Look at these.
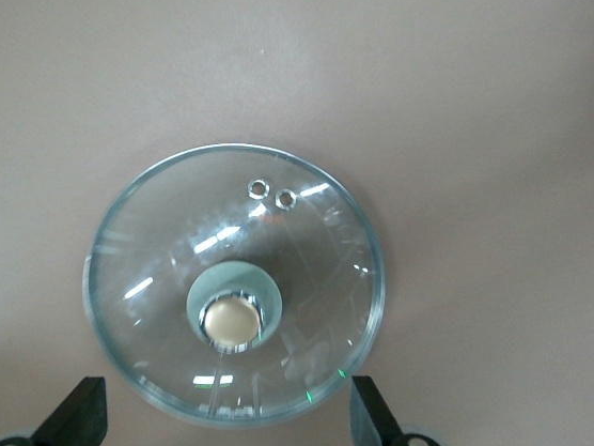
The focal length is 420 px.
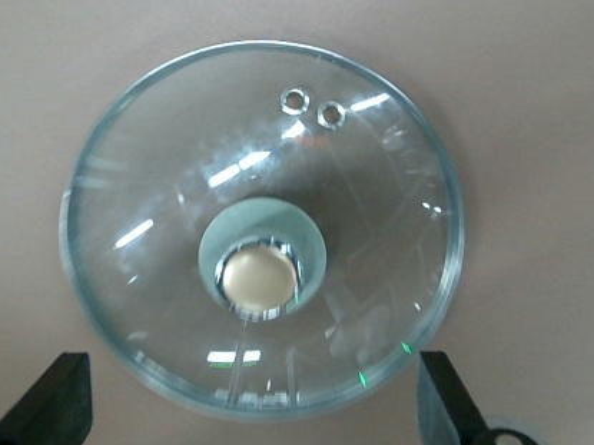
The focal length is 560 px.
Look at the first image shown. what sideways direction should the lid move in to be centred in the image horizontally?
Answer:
right
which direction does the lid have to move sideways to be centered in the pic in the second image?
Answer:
right
